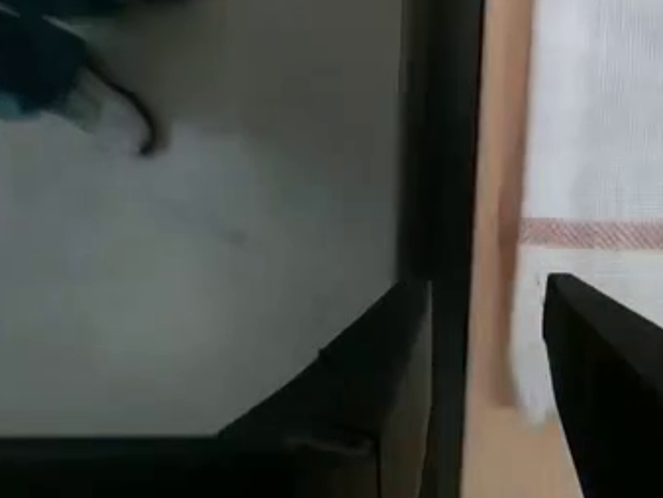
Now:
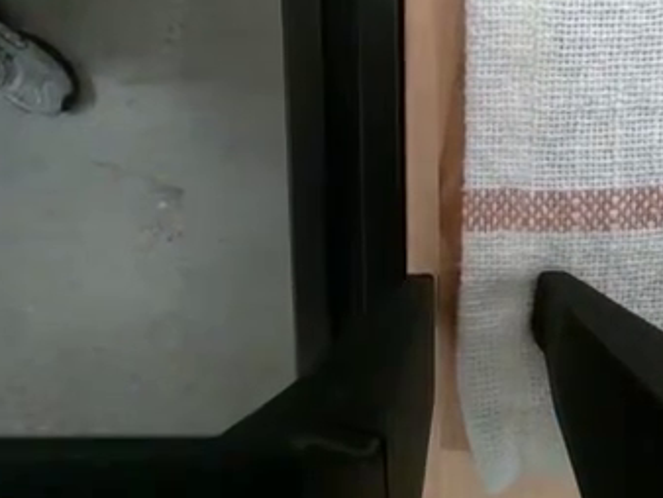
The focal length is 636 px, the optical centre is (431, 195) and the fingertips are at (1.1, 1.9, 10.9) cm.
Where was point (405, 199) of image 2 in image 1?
[472, 225]
